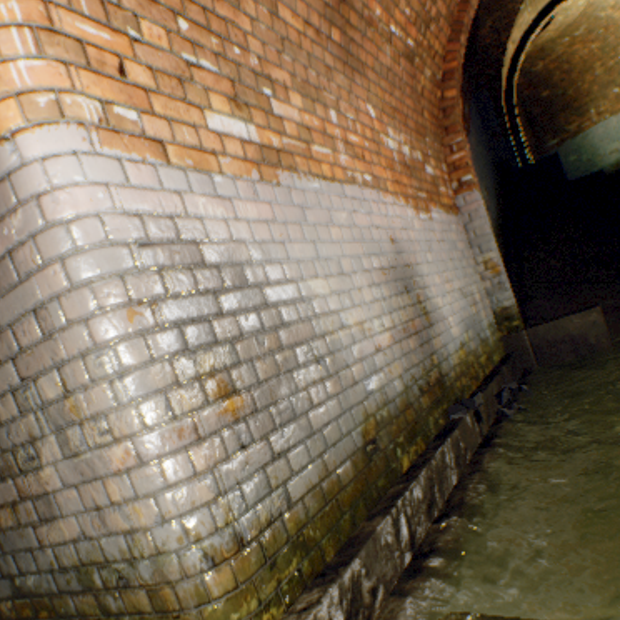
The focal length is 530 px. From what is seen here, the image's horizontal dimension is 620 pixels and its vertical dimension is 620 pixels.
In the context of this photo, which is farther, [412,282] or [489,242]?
[489,242]

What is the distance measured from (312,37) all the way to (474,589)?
10.2 ft

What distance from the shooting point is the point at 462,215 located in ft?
20.1

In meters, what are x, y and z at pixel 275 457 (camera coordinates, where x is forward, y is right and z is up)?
(1.88, -0.13, -0.54)

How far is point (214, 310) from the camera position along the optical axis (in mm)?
1878

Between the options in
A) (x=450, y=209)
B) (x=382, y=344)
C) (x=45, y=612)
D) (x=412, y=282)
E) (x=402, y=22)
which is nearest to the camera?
(x=45, y=612)

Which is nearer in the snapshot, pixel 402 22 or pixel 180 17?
pixel 180 17

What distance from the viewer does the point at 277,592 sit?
163 cm

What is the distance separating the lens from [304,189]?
2861mm

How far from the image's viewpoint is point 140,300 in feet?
5.23

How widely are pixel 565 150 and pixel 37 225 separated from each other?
2003cm

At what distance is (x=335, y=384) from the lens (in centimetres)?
246

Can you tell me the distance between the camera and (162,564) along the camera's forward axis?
4.85 feet

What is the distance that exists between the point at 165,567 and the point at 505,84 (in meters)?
16.0

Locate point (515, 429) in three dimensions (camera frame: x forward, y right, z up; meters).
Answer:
(3.95, 1.49, -0.89)

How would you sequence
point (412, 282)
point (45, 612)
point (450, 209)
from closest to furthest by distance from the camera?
point (45, 612) → point (412, 282) → point (450, 209)

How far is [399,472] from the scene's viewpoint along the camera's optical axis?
107 inches

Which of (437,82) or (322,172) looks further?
(437,82)

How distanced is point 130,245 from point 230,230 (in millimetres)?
568

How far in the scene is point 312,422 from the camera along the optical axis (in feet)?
7.13

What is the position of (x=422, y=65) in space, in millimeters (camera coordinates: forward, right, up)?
(5509, 1013, 2221)

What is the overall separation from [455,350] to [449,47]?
341cm

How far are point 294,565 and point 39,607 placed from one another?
39.6 inches
